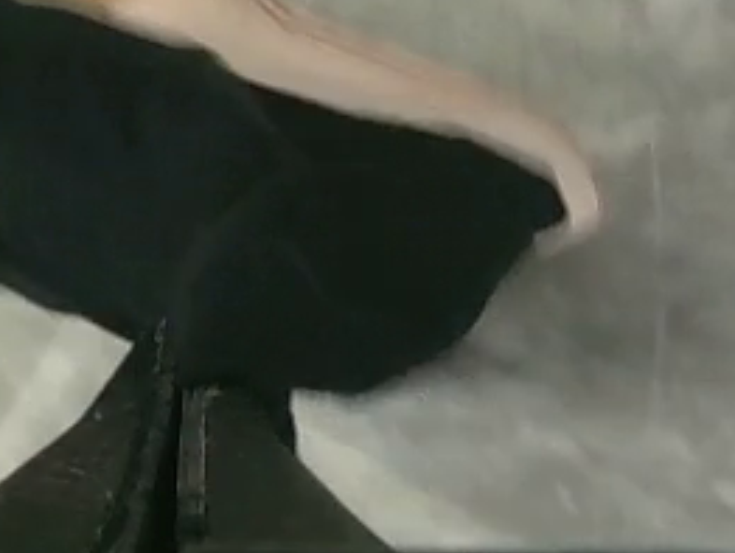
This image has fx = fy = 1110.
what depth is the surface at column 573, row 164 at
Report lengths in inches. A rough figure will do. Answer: 10 in
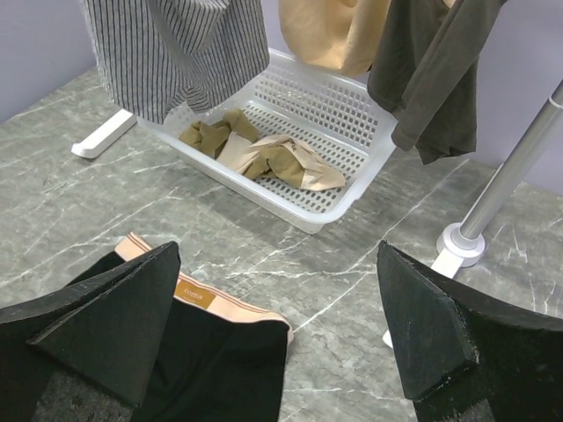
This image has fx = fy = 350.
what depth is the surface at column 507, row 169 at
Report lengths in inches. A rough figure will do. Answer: 14 in
